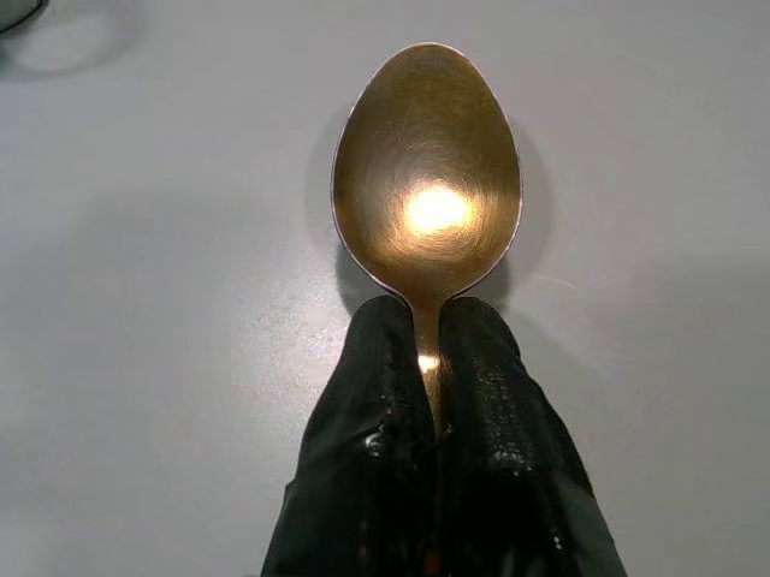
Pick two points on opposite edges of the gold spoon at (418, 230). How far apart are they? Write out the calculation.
Actual size: about 4.0 cm
Edge pixels: (333, 199), (499, 260)
Size in pixels = sqrt((499 - 333)^2 + (260 - 199)^2) = 177 px
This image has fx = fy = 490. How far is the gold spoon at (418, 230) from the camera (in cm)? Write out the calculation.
Depth = focal length * actual size / size in pixels = 490 * 4.0 / 177 = 11.1 cm
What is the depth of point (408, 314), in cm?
9.7
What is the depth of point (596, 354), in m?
0.12
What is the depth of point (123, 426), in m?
0.11
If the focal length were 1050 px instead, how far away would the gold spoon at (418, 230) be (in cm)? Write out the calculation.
Depth = focal length * actual size / size in pixels = 1050 * 4.0 / 177 = 23.7 cm
